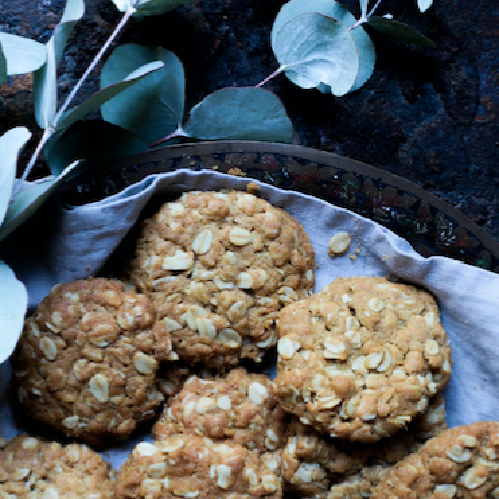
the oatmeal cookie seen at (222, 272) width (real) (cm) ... 7.3
